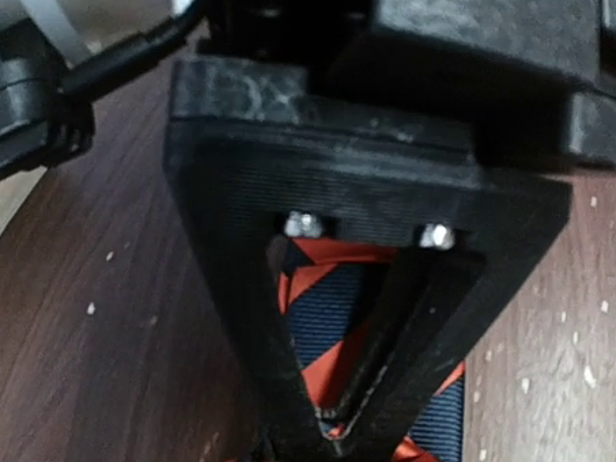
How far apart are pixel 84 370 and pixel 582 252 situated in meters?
0.171

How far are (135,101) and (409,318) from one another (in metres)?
0.194

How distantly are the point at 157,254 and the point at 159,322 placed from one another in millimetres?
27

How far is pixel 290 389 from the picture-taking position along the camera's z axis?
6.6cm

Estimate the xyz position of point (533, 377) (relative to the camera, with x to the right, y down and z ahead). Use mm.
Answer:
(64, 42, 116)

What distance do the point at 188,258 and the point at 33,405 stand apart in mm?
75

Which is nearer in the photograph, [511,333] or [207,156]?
[207,156]

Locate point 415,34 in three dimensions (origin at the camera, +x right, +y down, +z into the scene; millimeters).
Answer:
(9, -16, 35)

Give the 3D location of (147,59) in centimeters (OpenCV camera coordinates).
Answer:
(-2.9, -3.1, 7.4)

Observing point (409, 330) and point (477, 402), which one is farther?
point (477, 402)

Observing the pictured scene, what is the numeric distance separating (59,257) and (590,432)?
0.630ft

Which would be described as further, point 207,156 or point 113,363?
point 113,363

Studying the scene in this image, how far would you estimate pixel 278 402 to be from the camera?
68 millimetres

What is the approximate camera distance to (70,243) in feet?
0.542

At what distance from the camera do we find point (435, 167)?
0.168 feet

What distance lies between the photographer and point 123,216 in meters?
0.170

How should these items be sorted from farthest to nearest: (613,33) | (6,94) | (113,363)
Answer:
1. (113,363)
2. (6,94)
3. (613,33)

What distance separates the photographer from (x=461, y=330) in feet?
0.220

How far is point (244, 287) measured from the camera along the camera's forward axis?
55 mm

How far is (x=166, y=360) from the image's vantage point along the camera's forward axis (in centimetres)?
13.2

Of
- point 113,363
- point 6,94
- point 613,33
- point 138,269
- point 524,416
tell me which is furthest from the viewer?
point 138,269

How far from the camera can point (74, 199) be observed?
0.588 feet

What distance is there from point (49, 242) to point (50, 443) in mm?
82
